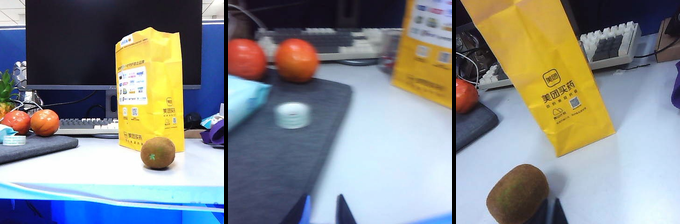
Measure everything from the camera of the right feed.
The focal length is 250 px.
(1) How far is the standing yellow paper bag seen at x=544, y=64 from my fingertips?
Solution: 222mm.
(2) How far must the arm move sideways so the gripper is aligned with the kiwifruit seen at x=517, y=194?
Solution: 54mm left to line up with the kiwifruit seen at x=517, y=194.
(3) Along the viewing direction, how far away is the kiwifruit seen at x=517, y=194?
Solution: The depth is 265mm.
